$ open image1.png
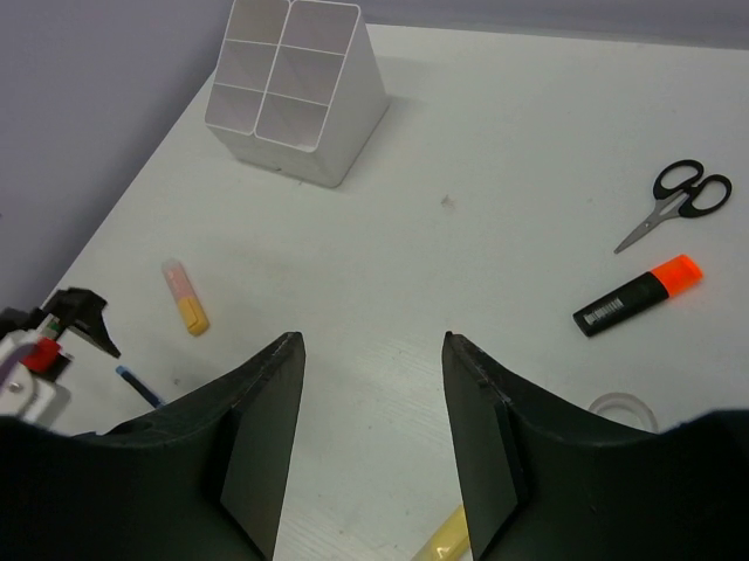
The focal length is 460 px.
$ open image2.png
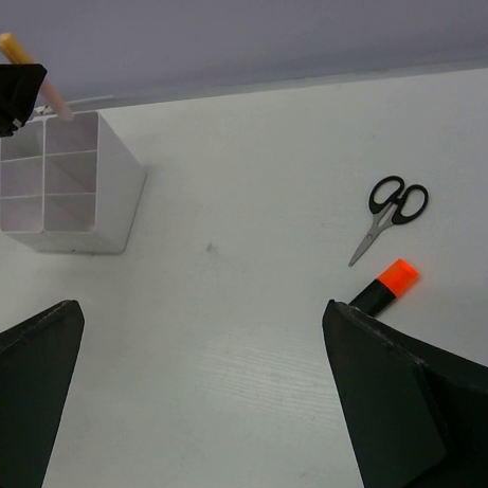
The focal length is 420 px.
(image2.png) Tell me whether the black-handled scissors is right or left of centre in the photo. Right
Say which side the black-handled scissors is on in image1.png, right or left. Right
